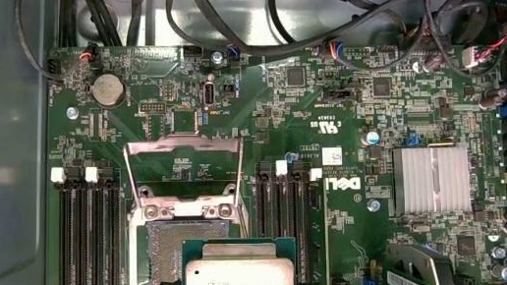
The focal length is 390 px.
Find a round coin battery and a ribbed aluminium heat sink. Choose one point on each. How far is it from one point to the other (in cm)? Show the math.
Round coin battery: at (106, 87), depth ≈ 24.9 cm
Ribbed aluminium heat sink: at (432, 181), depth ≈ 24.5 cm
Offset across the image ≈ 21.6 cm
Depth offset = 24.9 − 24.5 = 0.4 cm
Straight-line distance = √(offset across the image² + depth offset²) = √(21.6² + 0.4²) = 21.6 cm
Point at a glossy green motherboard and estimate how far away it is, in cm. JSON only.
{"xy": [344, 101], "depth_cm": 25.9}
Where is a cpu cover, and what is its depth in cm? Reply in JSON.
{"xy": [185, 192], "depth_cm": 25.0}
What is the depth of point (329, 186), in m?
0.25
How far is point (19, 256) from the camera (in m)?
0.21
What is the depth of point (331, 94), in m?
0.26
